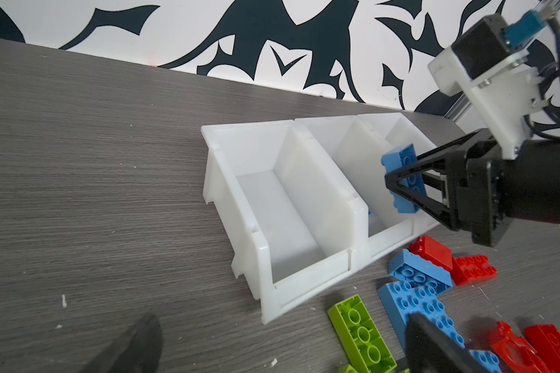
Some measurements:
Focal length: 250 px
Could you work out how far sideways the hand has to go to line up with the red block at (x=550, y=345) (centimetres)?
right by 32.9 centimetres
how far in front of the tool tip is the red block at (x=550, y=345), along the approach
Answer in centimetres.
~12.5 centimetres
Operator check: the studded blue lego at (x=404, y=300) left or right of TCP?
right
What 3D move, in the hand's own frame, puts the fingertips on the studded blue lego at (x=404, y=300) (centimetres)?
right by 13.9 centimetres / down by 14.0 centimetres / forward by 13.1 centimetres
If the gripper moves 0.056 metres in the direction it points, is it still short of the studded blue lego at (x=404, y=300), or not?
yes
